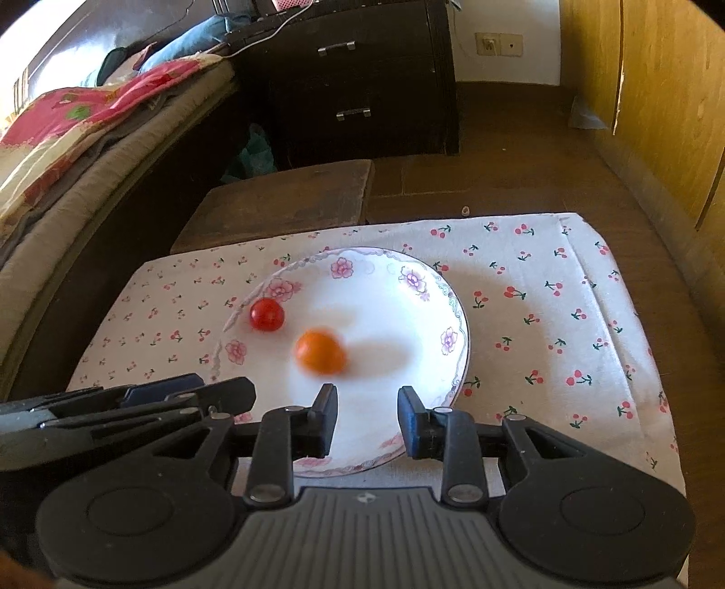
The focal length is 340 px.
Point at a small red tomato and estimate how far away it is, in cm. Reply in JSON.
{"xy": [265, 313], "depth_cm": 26.0}
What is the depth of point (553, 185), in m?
0.733
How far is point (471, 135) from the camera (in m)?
0.930
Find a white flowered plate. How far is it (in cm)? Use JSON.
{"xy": [398, 317], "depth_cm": 25.8}
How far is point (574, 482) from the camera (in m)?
0.054
